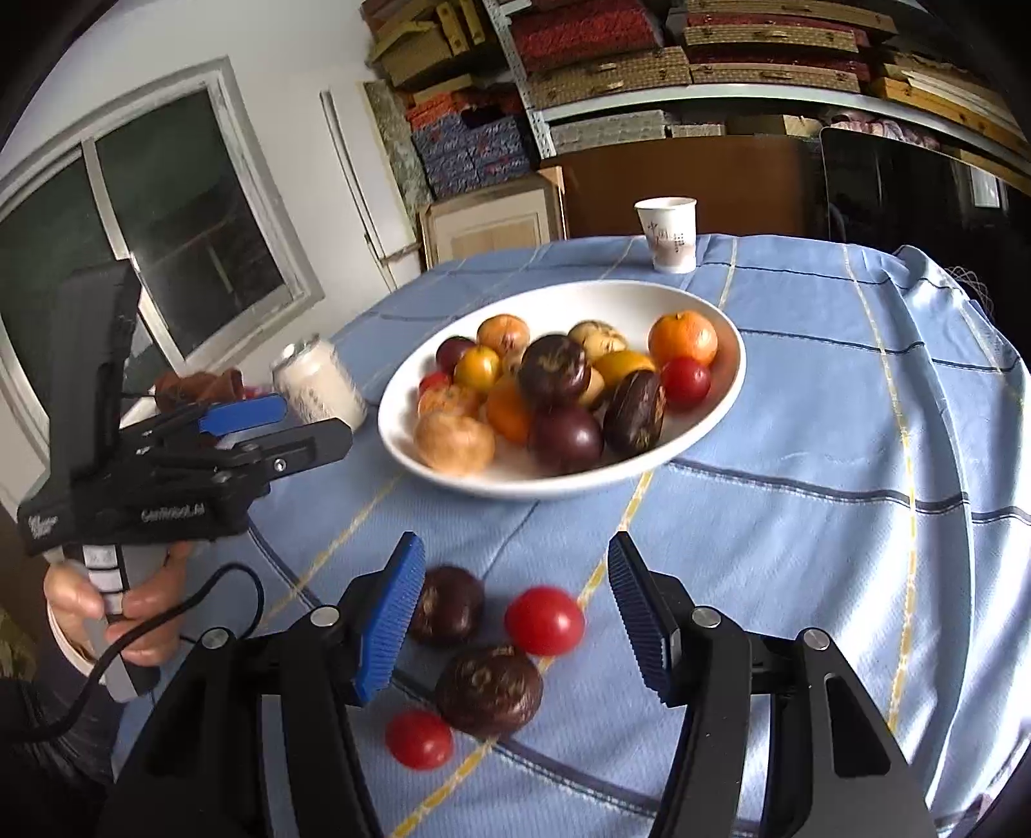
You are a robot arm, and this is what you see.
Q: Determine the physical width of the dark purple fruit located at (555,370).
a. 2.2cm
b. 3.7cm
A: b. 3.7cm
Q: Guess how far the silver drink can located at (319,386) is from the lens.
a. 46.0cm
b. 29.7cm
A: b. 29.7cm
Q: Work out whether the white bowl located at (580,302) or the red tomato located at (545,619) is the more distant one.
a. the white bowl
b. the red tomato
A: a. the white bowl
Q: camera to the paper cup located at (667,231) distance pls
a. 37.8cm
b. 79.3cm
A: a. 37.8cm
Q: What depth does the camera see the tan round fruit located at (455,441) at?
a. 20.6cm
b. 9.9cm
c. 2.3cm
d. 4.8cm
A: a. 20.6cm
